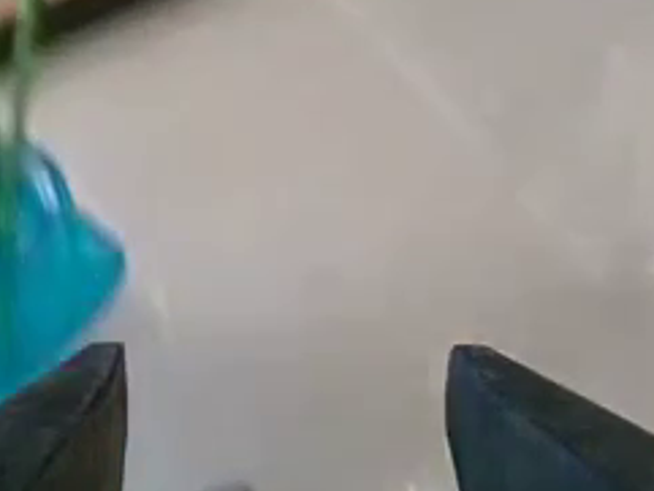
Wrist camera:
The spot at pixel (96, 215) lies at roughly 39 centimeters from the camera.
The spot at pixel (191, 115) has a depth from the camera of 44 centimeters.
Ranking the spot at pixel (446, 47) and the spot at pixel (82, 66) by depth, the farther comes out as the spot at pixel (446, 47).
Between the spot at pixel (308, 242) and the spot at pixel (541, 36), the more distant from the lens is the spot at pixel (541, 36).
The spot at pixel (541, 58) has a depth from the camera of 53 centimeters.
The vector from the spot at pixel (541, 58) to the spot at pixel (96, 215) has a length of 28 centimeters.
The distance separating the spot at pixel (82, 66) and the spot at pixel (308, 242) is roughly 14 centimeters.
